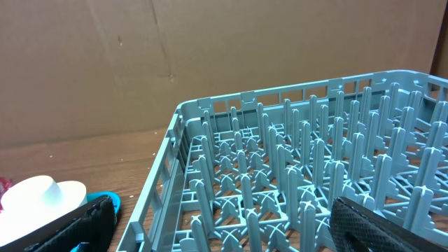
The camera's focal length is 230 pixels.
the white bowl located at <42, 193> axial distance ahead of gripper = 16 cm
the white bowl located at <42, 193> offset from gripper (L/R) = 24 cm left
